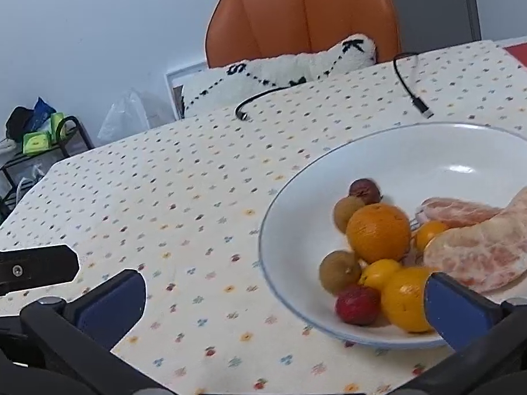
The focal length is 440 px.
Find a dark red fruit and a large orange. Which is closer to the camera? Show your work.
Dark red fruit: pixel (365, 189), depth ≈ 31.4 cm
Large orange: pixel (378, 228), depth ≈ 25.8 cm
Comparison: 25.8 < 31.4
Answer: large orange
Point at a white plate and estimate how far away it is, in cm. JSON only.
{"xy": [417, 162], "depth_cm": 33.5}
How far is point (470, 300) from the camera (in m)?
0.099
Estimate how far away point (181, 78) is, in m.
1.820
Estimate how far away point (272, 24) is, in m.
1.008
